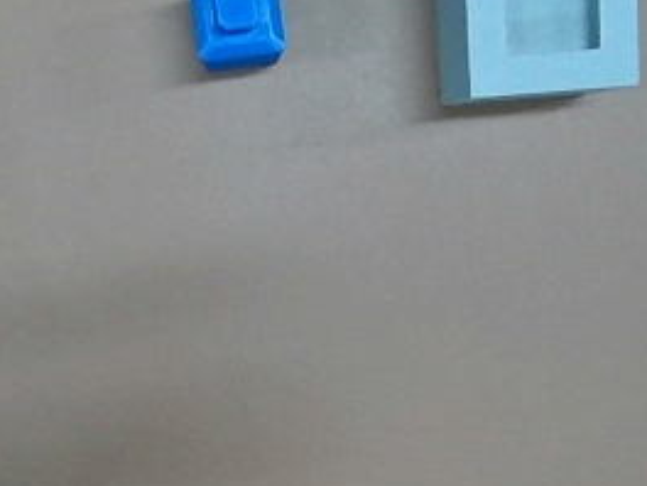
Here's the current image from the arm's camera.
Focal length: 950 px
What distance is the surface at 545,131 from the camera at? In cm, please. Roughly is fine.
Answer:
approximately 59 centimeters
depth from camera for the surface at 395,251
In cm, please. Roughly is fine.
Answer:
approximately 59 centimeters
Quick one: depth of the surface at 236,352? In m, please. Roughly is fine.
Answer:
approximately 0.59 meters
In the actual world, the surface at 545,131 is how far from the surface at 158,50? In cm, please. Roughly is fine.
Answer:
approximately 24 centimeters
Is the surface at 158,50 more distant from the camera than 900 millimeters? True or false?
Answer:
false
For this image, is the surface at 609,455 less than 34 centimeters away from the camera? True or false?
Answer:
false
